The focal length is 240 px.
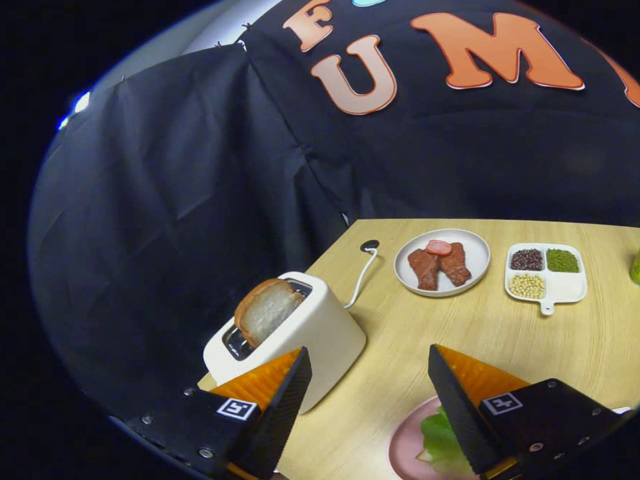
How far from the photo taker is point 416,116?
54.5 centimetres

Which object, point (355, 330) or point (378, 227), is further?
point (378, 227)

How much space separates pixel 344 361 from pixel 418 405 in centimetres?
13.3

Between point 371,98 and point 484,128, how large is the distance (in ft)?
1.177

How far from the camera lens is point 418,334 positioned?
321 mm

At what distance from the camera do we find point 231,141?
836 mm

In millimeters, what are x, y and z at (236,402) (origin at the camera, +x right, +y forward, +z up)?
(-38, 68, -70)

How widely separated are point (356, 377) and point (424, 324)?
5.87 inches

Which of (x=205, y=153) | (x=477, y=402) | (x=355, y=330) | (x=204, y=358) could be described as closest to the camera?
(x=477, y=402)

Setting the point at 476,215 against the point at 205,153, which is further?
the point at 205,153

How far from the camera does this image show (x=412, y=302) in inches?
15.11

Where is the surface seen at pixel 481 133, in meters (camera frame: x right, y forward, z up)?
(0.385, 0.436, 0.325)

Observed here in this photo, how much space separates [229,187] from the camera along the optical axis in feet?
2.811

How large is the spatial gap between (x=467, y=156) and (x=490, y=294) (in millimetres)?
442

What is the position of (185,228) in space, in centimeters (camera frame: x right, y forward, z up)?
(-49.2, 75.8, 5.6)

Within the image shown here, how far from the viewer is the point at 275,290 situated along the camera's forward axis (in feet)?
0.865

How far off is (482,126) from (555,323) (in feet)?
1.751

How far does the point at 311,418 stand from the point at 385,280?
34.0 centimetres

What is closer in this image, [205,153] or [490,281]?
[490,281]

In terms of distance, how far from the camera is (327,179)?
38.95 inches

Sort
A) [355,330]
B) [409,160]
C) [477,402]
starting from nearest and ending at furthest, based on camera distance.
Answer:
[477,402] → [355,330] → [409,160]

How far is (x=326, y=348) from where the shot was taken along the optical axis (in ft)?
0.919

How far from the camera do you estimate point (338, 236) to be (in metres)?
1.091
